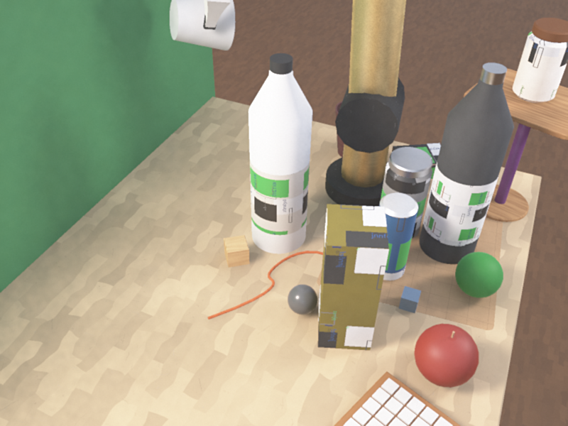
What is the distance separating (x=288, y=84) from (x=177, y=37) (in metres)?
0.242

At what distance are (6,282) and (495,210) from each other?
0.791 m

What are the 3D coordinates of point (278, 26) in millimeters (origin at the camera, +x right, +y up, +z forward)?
(-30, 1037, 3239)

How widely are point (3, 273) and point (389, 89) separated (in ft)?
2.077

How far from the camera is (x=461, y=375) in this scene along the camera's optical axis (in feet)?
2.306

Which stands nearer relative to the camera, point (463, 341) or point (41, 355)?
point (463, 341)

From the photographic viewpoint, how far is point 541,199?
2.108 meters

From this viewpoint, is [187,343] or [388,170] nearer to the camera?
[187,343]

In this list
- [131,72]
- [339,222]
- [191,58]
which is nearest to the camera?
[339,222]

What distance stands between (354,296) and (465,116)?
280 mm

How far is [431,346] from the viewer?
713 mm

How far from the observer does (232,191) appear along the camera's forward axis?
1.040 metres

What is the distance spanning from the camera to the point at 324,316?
74.3 centimetres

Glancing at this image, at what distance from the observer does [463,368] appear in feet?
2.296

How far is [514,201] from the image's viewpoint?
3.342ft

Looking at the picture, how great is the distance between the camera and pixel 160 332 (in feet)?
2.629

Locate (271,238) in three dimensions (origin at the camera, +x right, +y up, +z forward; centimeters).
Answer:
(-1.9, -3.9, 90.2)
